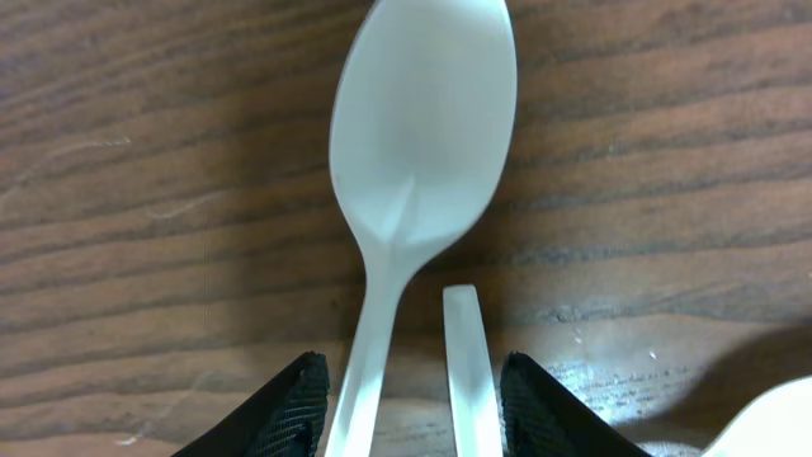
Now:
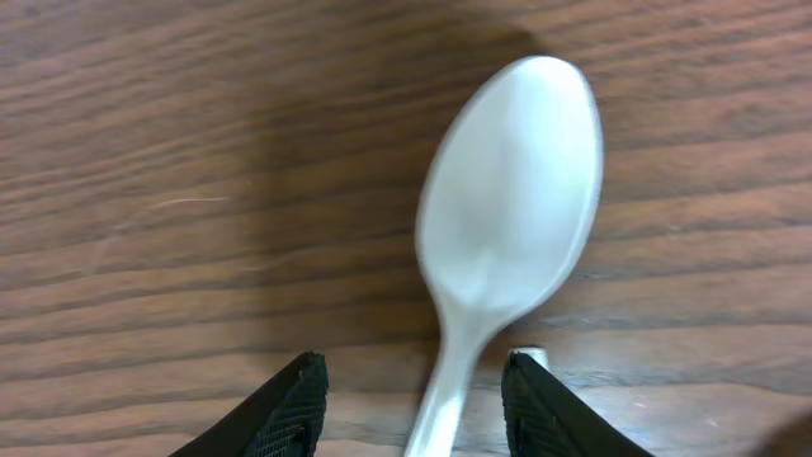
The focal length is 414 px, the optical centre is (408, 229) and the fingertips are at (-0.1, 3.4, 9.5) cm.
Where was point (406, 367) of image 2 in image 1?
[332, 314]
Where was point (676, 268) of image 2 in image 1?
[614, 193]
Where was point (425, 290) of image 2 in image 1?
[348, 229]
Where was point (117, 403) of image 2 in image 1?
[41, 365]
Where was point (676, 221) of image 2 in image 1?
[614, 141]
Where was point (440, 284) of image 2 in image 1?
[357, 222]
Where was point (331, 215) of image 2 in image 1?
[241, 153]
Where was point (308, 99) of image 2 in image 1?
[207, 23]
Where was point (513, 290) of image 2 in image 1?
[435, 224]
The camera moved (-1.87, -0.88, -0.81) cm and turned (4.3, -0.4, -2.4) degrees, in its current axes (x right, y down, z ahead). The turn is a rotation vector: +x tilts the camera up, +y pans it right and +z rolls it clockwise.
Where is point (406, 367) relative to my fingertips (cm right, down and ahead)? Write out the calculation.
Match in image 1: (332, 314)
Lens distortion: small
Without the rotation = (332, 314) rotated by (-4.3, 0.4, 2.4) degrees = (329, 344)
Shift in x = 329 - 406 = -77 px
Pixels from centre = 329 - 408 = -79 px
Depth = (focal length · move right - pixels from centre · move ahead) / shift = (414 · (-1.87) - (-79) · (-0.81)) / (-77) = (-774.18 - 63.99) / (-77) = -838.17 / (-77) = 10.9 cm
Right of the camera = (x - centre x) · depth / focal length = (406 - 408) · 10.9 / 414 = -0.1 cm
Down from the camera = (y - centre y) · depth / focal length = (367 - 229) · 10.9 / 414 = 3.6 cm
Offset = (right, down, depth) - fingertips = (-0.1, 3.6, 10.9) - (-0.1, 3.4, 9.5) = (0.0, 0.2, 1.4) cm
If I closed now, would that point be between the fingertips? maybe
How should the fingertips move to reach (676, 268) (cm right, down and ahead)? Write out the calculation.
Match in image 1: (614, 193)
Lens distortion: small
Without the rotation = (614, 193) rotated by (-4.3, 0.4, 2.4) degrees = (618, 233)
Shift in x = 618 - 676 = -58 px
Pixels from centre = 618 - 408 = 210 px
Depth = (focal length · move right - pixels from centre · move ahead) / shift = (414 · (-1.87) - 210 · (-0.81)) / (-58) = (-774.18 - (-170.1)) / (-58) = -604.08 / (-58) = 10.4 cm
Right of the camera = (x - centre x) · depth / focal length = (676 - 408) · 10.4 / 414 = 6.7 cm
Down from the camera = (y - centre y) · depth / focal length = (268 - 229) · 10.4 / 414 = 1.0 cm
Offset = (right, down, depth) - fingertips = (6.7, 1.0, 10.4) - (-0.1, 3.4, 9.5) = (6.8, -2.4, 0.9) cm
If I closed now, would that point be between the fingertips? no
